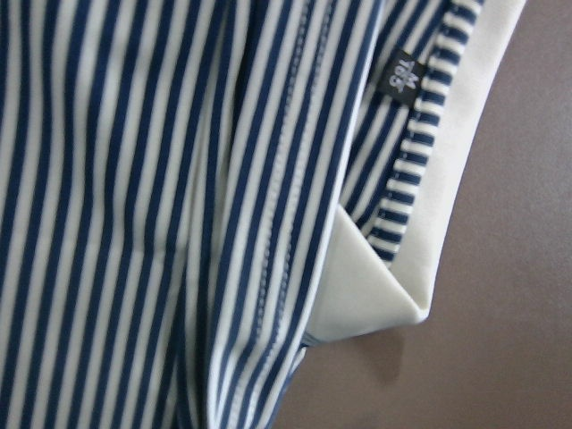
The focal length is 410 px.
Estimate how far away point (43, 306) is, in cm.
13.3
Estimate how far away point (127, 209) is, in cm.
13.1
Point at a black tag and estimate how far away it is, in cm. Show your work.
Location: (402, 75)
Opposite edges: (392, 97), (413, 59)
Span in the image = √((413 - 392)² + (97 - 59)²) = 43 px
Real span ≈ 1.5 cm
Distance = focal length × real span / span in the image = 410 × 1.5 / 43 = 14.3 cm
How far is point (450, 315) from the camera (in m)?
0.173
